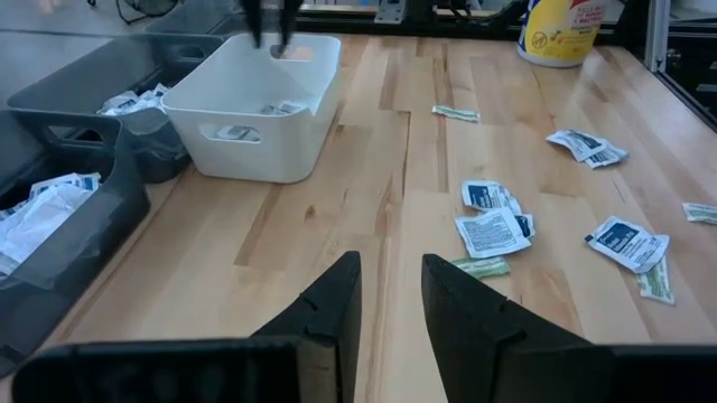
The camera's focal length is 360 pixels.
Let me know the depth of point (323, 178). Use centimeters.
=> 39 centimeters
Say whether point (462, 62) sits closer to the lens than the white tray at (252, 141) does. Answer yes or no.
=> No
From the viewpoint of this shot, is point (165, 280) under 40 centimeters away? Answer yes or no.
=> Yes
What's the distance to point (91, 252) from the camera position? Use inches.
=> 12 inches
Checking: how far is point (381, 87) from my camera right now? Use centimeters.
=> 53 centimeters
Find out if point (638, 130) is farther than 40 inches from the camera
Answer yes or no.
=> No
